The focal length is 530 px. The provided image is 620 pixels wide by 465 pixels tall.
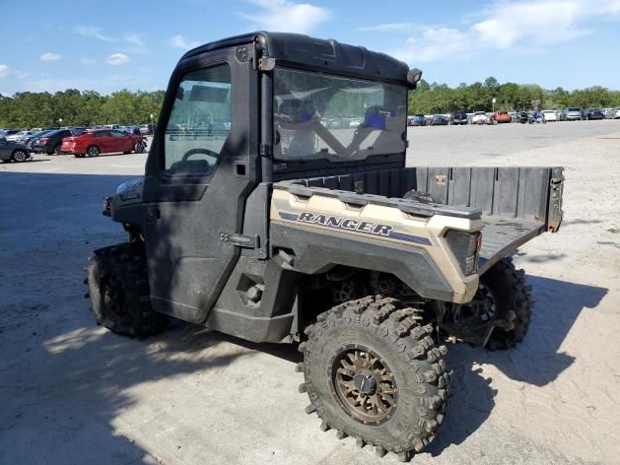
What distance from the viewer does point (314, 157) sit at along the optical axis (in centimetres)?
391

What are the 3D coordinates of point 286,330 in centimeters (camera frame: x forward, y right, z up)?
(376, -17, -70)

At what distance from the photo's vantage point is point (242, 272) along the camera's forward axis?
145 inches

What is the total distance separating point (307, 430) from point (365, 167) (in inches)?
85.0

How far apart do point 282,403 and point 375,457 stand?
2.78 feet

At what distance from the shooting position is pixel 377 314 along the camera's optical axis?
3.09 metres

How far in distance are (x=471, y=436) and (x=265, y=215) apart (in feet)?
6.37

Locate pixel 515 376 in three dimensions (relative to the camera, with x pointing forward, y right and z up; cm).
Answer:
(415, 161, -114)

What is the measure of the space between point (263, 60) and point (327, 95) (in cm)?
74

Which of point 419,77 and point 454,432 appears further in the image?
point 419,77

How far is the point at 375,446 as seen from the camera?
3.22 metres

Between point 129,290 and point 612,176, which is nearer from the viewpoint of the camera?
point 129,290

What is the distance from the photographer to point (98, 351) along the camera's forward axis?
15.3ft

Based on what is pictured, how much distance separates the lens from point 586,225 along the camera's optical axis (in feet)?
29.9

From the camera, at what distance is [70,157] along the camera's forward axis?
1145 inches

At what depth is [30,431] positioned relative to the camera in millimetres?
3465

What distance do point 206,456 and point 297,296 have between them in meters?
1.17

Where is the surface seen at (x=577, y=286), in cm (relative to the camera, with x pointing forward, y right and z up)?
(617, 312, -63)

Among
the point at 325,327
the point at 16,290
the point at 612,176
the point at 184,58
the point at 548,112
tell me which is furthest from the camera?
the point at 548,112

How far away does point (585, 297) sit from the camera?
5808mm

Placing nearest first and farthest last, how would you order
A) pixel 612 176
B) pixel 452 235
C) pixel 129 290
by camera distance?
pixel 452 235
pixel 129 290
pixel 612 176

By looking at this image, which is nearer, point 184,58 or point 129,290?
point 184,58

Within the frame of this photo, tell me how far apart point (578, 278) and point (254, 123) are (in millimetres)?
4902
